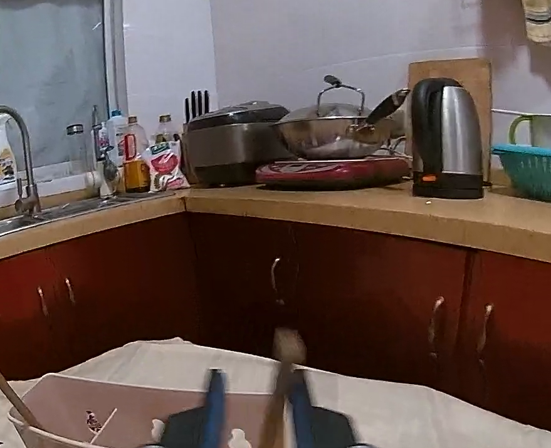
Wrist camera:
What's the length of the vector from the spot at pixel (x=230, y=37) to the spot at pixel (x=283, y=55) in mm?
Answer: I'd say 348 millimetres.
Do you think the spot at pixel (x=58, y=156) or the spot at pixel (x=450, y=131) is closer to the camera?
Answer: The spot at pixel (x=450, y=131) is the nearer one.
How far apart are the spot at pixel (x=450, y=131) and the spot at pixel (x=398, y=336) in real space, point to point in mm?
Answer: Straight line: 376 millimetres.
